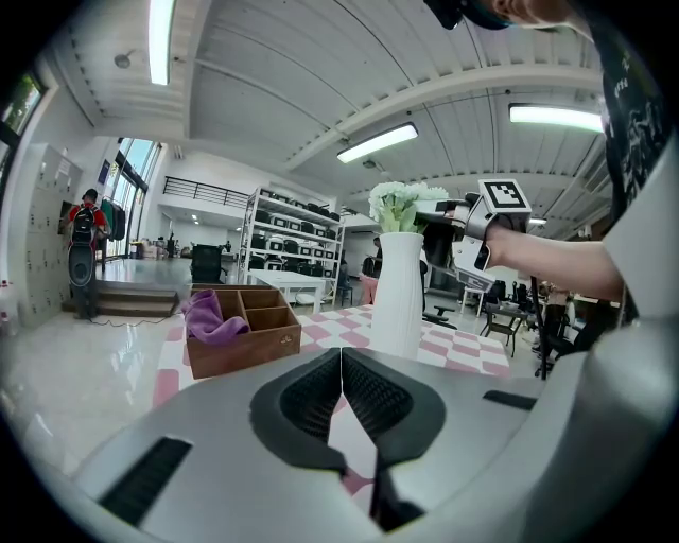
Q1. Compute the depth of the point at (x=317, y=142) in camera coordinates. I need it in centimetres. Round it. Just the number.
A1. 210

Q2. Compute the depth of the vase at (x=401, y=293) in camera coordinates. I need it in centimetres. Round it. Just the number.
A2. 22

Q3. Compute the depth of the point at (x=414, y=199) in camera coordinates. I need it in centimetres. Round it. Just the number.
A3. 24

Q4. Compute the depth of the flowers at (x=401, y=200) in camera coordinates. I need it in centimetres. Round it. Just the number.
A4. 24

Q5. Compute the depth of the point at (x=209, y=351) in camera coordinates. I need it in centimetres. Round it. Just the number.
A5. 18

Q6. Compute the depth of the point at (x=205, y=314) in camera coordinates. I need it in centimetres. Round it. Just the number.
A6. 18

